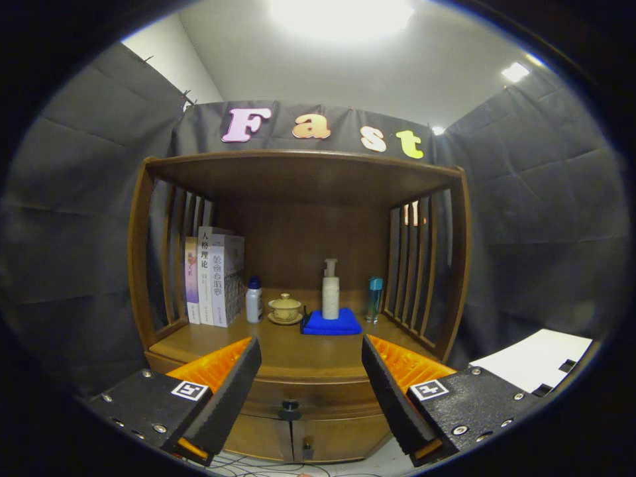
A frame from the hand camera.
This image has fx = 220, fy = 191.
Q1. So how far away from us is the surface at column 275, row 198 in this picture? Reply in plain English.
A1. From the look of it, the surface at column 275, row 198 is 0.550 metres from the camera.

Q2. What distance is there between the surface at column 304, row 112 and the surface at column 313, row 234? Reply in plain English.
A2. The segment joining the surface at column 304, row 112 and the surface at column 313, row 234 has a length of 1.093 metres.

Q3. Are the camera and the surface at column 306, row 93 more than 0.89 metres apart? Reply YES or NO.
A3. YES

